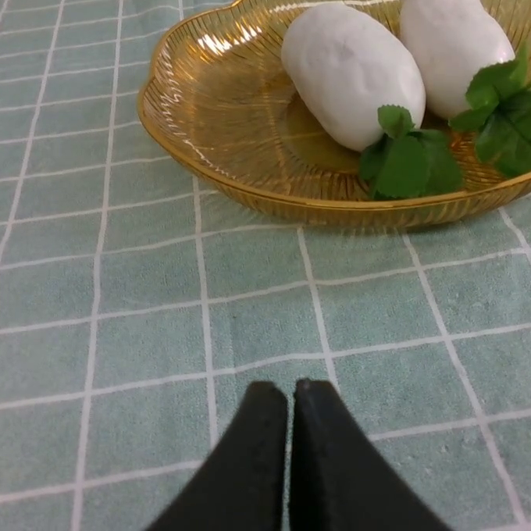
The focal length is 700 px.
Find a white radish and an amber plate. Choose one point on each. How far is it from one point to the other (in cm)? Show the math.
White radish: at (352, 71), depth ≈ 34.3 cm
Amber plate: at (224, 114), depth ≈ 41.0 cm
Difference in the image plane ≈ 6.7 cm
Depth difference = 41.0 - 34.3 = 6.7 cm
Distance = √(difference in the image plane² + depth difference²) = √(6.7² + 6.7²) = 9.5 cm
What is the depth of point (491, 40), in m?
0.343
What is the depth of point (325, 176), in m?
0.362
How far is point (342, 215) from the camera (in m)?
0.294
